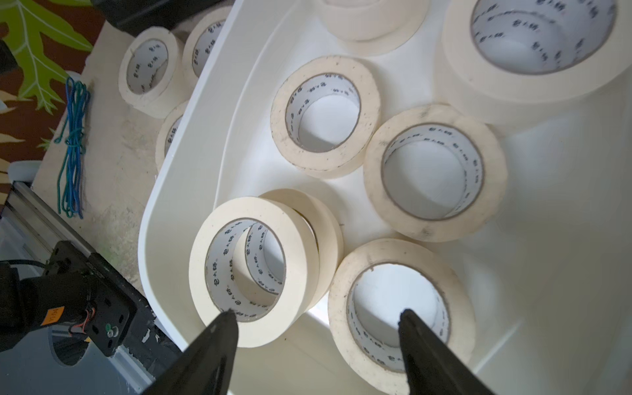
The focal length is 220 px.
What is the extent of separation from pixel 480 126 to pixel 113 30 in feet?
2.00

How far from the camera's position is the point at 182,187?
22.4 cm

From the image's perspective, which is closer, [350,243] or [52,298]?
[350,243]

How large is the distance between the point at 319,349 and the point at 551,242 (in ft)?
0.76

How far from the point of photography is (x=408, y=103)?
0.784ft

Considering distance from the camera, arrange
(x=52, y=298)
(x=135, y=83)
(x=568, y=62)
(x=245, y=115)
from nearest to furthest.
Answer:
(x=568, y=62)
(x=245, y=115)
(x=52, y=298)
(x=135, y=83)

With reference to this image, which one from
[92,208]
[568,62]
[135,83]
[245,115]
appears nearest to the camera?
[568,62]

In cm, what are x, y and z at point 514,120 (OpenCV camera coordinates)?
(15.3, -5.4, 16.9)

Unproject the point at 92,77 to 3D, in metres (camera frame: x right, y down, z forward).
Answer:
(-0.415, -0.208, 0.413)

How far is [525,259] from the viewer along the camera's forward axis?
0.624 feet

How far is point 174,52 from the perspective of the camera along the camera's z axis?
305 mm

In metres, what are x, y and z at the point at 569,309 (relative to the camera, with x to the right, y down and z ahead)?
(0.159, 0.065, 0.138)

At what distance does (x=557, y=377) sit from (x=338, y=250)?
14.9 cm

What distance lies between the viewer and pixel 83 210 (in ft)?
1.22

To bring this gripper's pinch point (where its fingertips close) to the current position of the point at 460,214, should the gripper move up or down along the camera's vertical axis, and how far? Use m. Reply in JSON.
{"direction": "up", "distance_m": 0.038}

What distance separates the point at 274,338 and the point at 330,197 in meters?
0.14

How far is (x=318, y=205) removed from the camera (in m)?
0.22

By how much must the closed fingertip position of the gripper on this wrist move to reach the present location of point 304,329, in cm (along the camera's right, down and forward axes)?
(-1.2, 8.4, 14.6)

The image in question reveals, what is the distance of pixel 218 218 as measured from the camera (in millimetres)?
204

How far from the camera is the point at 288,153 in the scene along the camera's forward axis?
0.23 m

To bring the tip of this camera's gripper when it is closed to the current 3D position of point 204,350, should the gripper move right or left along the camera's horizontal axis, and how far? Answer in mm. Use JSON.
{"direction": "left", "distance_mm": 37}

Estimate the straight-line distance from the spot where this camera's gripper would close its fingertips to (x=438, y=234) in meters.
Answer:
0.14

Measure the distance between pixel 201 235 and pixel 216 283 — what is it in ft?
0.14

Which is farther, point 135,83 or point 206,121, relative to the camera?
point 135,83

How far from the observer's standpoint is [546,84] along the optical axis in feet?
0.47

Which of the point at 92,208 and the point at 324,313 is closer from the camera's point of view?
the point at 324,313

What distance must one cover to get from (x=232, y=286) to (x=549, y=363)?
9.51 inches
